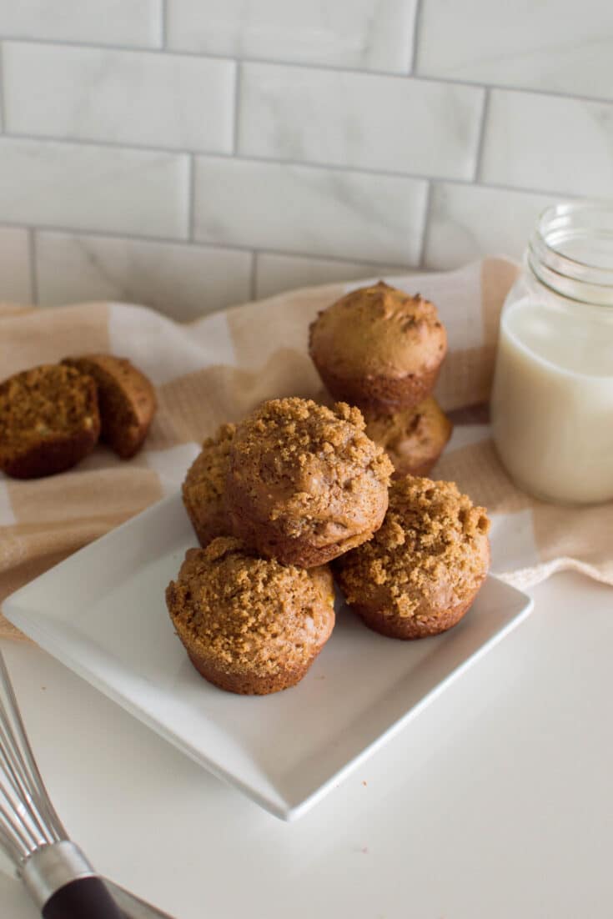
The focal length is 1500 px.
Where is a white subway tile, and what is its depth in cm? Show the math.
Pixel: (359, 120)
Edge pixels: (241, 106), (478, 133)
Apparent span = sqrt((478 - 241)**2 + (133 - 106)**2) = 239 px
Real span ~ 14.1 cm
Distance from the camera = focal length * real span / apparent span = 1500 * 14.1 / 239 = 88.5 cm
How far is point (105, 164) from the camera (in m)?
0.907
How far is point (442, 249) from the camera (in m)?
0.941
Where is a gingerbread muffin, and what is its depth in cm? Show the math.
Pixel: (249, 618)
Edge pixels: (170, 583), (321, 647)
Apparent span = sqrt((321 - 170)**2 + (647 - 583)**2) = 164 px
Real span ~ 7.4 cm
Distance from the camera = focal length * real span / apparent span = 1500 * 7.4 / 164 = 67.7 cm
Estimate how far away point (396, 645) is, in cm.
73.0
